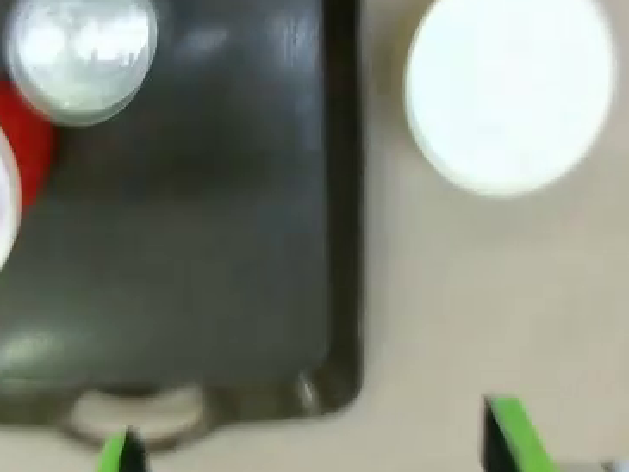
how much further back is the spot at pixel 445,424 compared to the spot at pixel 555,76 14.4 centimetres
how much further back is the spot at pixel 221,402 compared to the spot at pixel 176,131 7.1 centimetres
depth of the spot at pixel 404,11 33.0 centimetres
How far does the spot at pixel 404,11 sit from the spot at pixel 105,145? 18.1 centimetres
Using depth, how far is the spot at pixel 445,424 from the spot at pixel 555,76? 27.4 centimetres
How far away does the spot at pixel 105,145 sit from the point where this was shot? 32.5 centimetres
